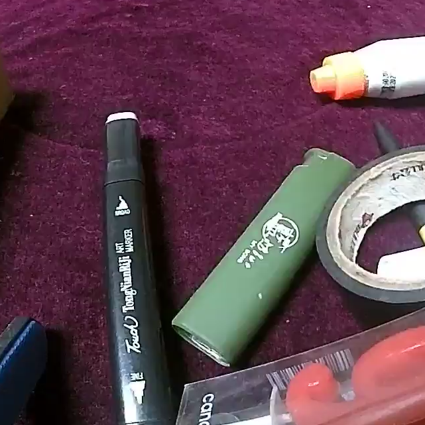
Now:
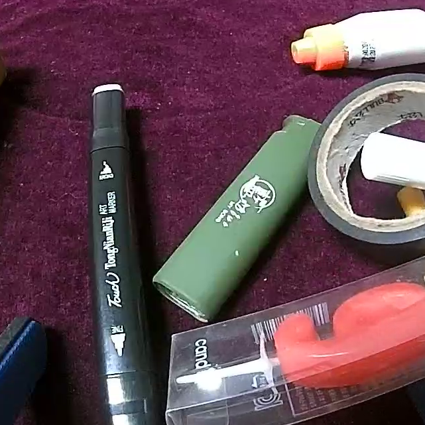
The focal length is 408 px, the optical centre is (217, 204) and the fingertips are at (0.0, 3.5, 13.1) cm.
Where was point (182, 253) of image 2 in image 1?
[202, 295]
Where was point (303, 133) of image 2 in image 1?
[326, 168]
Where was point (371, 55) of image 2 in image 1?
[391, 84]
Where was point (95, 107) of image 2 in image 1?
[109, 137]
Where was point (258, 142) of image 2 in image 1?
[278, 176]
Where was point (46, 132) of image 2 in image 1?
[55, 160]
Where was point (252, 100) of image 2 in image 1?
[269, 130]
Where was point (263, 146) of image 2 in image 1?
[284, 181]
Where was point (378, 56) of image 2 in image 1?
[398, 85]
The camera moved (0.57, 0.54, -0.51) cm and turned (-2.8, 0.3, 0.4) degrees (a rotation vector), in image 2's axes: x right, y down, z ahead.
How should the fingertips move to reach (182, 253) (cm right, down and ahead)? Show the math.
Match in image 1: (202, 295)
Lens distortion: small
Corrected for the turn = (202, 295) rotated by (2.8, -0.3, -0.4) degrees = (201, 274)
Parallax in y = 274 - 253 = 21 px
Pixels from centre = 274 - 204 = 70 px
Depth = (focal length × move down - pixels from centre × move ahead) / parallax = (408 × 0.54 - 70 × (-0.51)) / 21 = (220.32 - (-35.7)) / 21 = 256.02 / 21 = 12.2 cm
Right of the camera = (x - centre x) × depth / focal length = (182 - 217) × 12.2 / 408 = -1.0 cm
Down from the camera = (y - centre y) × depth / focal length = (253 - 204) × 12.2 / 408 = 1.5 cm
From the fingertips = (right, down, depth) - fingertips = (-1.0, 1.5, 12.2) - (0.0, 3.5, 13.1) = (-1.0, -2.0, -0.9) cm
Between the fingers? no
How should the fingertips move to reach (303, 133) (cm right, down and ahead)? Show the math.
Match in image 1: (326, 168)
Lens distortion: small
Corrected for the turn = (326, 168) rotated by (2.8, -0.3, -0.4) degrees = (324, 147)
Parallax in x = 324 - 303 = 21 px
Pixels from centre = 324 - 217 = 107 px
Depth = (focal length × move right - pixels from centre × move ahead) / parallax = (408 × 0.57 - 107 × (-0.51)) / 21 = (232.56 - (-54.57)) / 21 = 287.13 / 21 = 13.7 cm
Right of the camera = (x - centre x) × depth / focal length = (303 - 217) × 13.7 / 408 = 2.9 cm
Down from the camera = (y - centre y) × depth / focal length = (133 - 204) × 13.7 / 408 = -2.4 cm
From the fingertips = (right, down, depth) - fingertips = (2.9, -2.4, 13.7) - (0.0, 3.5, 13.1) = (2.9, -5.9, 0.6) cm
Between the fingers? no
